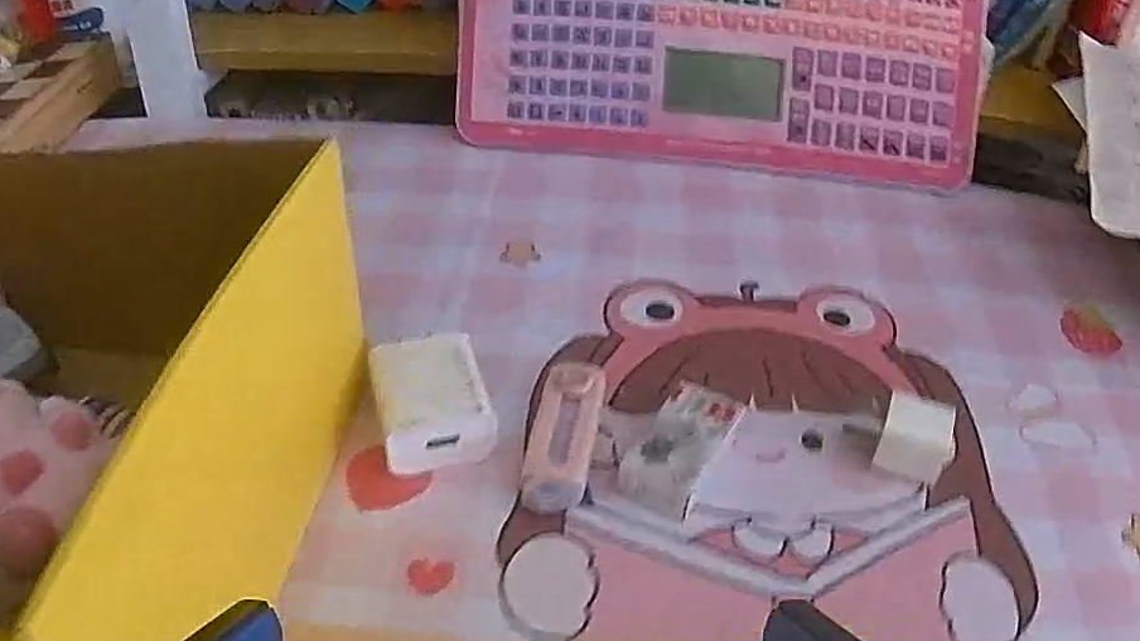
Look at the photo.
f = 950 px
[request] Turning the image 90 degrees clockwise, in which half would the yellow box seen at (198, 487) land, bottom or top?
[reply] top
[request] Is the yellow box seen at (198, 487) less or more of a hazard to an arm working on the left side of the view than to one on the right?
[reply] more
